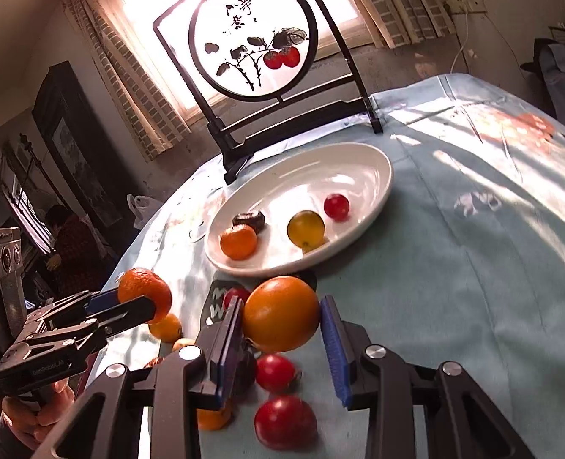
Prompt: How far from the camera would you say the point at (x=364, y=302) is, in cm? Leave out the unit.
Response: 19.8

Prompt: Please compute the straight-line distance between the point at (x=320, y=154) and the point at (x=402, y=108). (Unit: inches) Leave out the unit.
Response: 9.6

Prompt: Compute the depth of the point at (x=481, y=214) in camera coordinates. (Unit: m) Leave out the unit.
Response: 0.177

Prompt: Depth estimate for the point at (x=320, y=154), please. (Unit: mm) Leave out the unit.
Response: 401

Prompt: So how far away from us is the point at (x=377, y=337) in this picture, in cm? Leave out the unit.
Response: 16.9

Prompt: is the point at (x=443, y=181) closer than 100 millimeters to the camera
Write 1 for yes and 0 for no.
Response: 0

